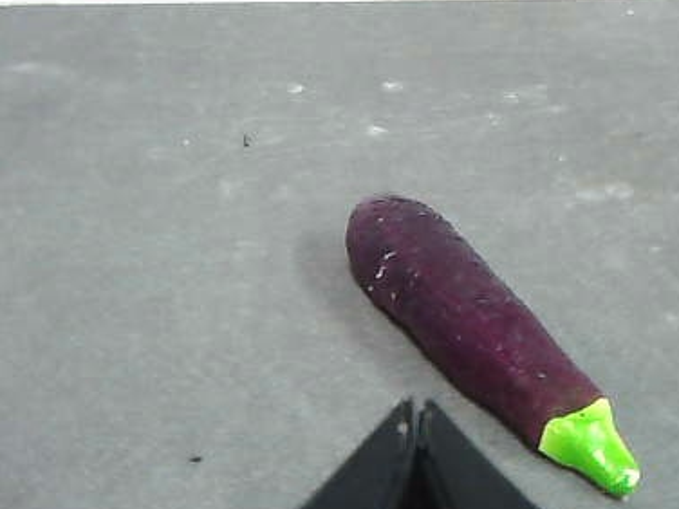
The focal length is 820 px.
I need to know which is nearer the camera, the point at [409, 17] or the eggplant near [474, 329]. the eggplant near [474, 329]
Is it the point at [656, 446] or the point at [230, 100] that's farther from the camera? the point at [230, 100]
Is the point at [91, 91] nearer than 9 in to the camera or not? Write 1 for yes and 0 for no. 0
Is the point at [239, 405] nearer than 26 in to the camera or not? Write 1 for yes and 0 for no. 1
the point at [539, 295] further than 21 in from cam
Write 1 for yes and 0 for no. 0
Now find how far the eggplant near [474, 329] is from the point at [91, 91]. 13.7 in
